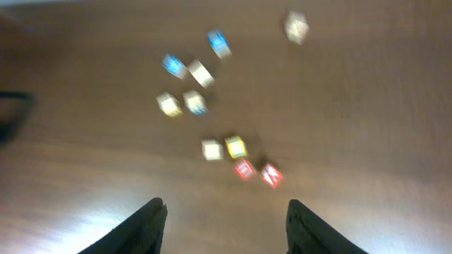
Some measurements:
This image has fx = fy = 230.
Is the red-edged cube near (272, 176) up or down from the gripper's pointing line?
down
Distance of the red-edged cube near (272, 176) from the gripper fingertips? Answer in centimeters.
about 36.6 centimeters
